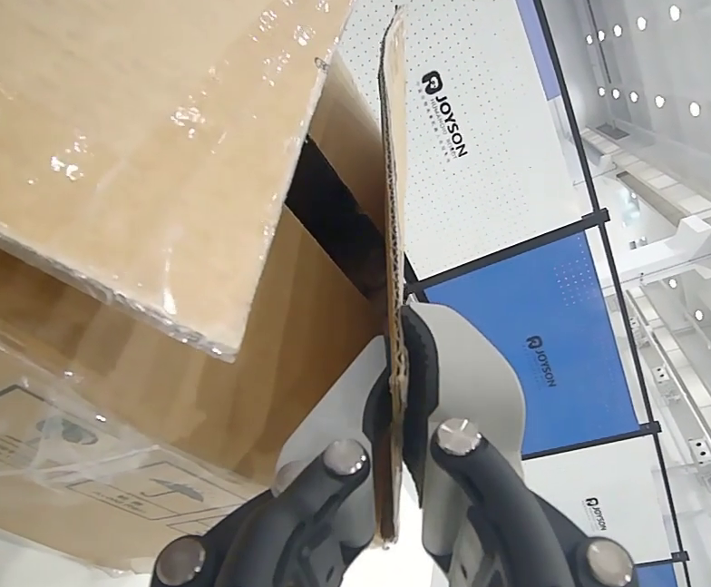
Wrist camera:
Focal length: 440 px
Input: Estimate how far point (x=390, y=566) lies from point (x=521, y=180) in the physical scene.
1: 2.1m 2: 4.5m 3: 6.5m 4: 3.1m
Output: 1
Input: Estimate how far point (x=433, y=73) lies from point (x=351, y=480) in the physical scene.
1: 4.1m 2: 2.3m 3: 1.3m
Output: 2
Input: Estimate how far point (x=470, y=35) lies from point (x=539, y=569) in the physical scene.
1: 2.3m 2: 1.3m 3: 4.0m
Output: 1
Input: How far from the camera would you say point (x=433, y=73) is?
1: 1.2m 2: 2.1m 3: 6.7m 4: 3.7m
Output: 2
